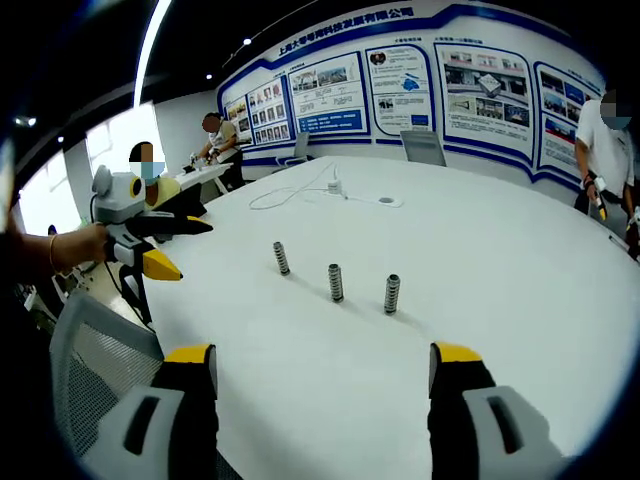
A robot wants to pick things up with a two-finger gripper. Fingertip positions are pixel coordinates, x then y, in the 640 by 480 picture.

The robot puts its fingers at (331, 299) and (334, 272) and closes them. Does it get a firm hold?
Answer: Yes

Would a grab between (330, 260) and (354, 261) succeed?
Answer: No

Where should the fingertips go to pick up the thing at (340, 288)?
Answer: [[325, 293], [344, 275]]

